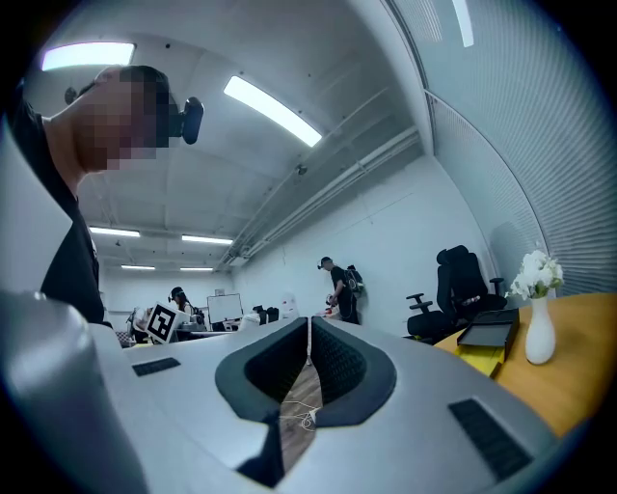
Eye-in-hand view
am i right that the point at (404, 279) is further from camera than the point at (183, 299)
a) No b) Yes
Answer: b) Yes
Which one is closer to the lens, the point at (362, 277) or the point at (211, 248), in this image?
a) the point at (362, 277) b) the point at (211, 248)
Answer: a) the point at (362, 277)
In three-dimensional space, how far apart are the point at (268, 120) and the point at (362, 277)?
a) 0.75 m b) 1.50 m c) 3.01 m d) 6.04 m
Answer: c) 3.01 m
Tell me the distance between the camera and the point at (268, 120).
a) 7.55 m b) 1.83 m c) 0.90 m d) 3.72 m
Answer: b) 1.83 m
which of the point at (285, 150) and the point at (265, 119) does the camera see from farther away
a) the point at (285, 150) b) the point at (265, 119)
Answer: a) the point at (285, 150)
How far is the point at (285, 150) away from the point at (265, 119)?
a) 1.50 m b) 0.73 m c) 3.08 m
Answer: b) 0.73 m
